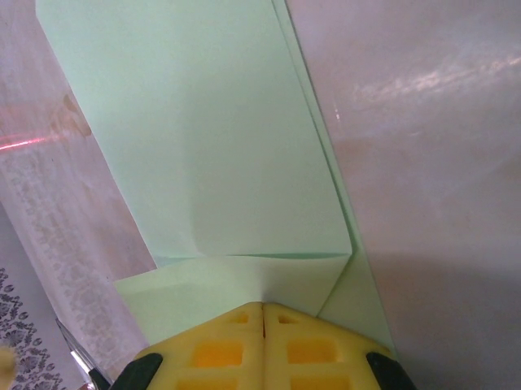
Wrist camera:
[INFO] distance camera to the paper seen at x=171, y=300: 13.3 centimetres
[INFO] lateral gap to the paper seen at x=171, y=300: left: 3.8 centimetres
